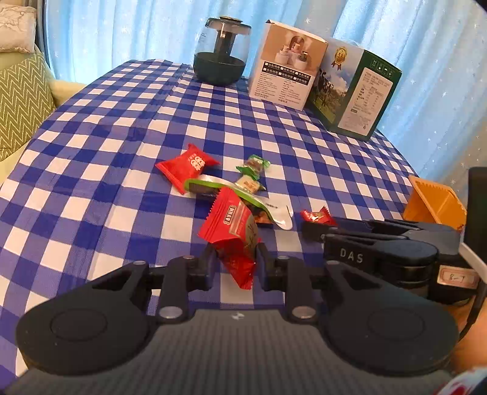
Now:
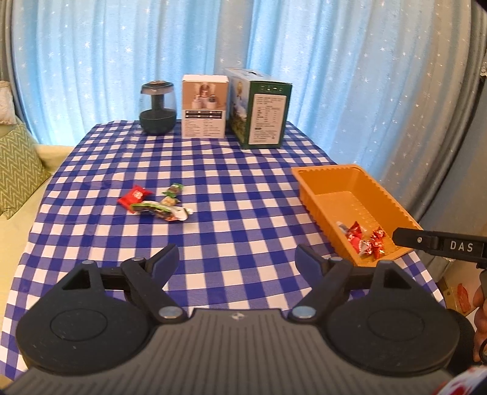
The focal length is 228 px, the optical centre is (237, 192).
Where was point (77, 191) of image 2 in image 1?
[85, 137]
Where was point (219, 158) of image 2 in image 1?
[306, 134]
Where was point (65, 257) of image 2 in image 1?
[44, 261]
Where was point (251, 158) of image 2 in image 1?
[343, 145]
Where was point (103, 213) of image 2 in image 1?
[125, 183]
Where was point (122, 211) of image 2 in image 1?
[162, 186]
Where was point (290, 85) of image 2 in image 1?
[399, 72]
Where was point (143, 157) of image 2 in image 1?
[198, 107]
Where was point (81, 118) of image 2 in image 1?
[111, 56]
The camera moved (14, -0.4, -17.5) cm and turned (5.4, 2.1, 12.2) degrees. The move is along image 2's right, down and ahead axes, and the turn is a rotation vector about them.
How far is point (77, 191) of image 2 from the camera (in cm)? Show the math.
Match in image 1: (85, 137)
Lens distortion: too large to triangulate
Estimated depth ~ 43.1 cm
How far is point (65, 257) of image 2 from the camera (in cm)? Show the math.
Match in image 1: (44, 261)
Lens distortion: too large to triangulate
Estimated depth ~ 30.1 cm
